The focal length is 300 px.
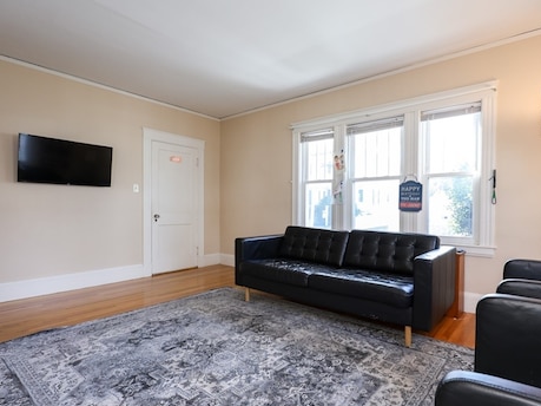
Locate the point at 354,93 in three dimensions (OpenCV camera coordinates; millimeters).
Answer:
(1136, -1439, 3998)

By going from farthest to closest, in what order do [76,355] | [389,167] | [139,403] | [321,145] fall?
[321,145] → [389,167] → [76,355] → [139,403]

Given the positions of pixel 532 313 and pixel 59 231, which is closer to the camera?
pixel 532 313

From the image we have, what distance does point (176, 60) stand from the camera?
3662 mm

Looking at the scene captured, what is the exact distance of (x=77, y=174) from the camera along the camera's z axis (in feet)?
13.8

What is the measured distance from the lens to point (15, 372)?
2.12 meters

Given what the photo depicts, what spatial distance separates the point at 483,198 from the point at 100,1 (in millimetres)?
3877

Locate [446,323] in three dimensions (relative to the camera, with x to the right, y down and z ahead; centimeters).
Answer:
(168, 115, 268)

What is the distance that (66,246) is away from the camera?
13.7 feet

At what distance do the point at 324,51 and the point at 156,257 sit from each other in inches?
153

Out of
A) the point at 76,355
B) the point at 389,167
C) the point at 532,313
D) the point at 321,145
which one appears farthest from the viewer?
the point at 321,145

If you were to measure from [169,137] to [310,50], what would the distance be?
9.53 ft

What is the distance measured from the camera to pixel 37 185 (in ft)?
13.1

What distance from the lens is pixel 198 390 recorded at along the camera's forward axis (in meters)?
1.81

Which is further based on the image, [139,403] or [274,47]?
[274,47]

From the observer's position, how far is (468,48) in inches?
119

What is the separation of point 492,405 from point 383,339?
1.91 meters

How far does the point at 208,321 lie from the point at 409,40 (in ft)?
11.0

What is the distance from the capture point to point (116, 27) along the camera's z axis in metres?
3.05

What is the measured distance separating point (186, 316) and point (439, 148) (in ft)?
10.6

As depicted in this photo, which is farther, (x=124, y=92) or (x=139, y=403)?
(x=124, y=92)

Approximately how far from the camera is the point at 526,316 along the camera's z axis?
3.56 ft

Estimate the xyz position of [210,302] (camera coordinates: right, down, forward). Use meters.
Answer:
(-0.65, 1.13, 3.49)
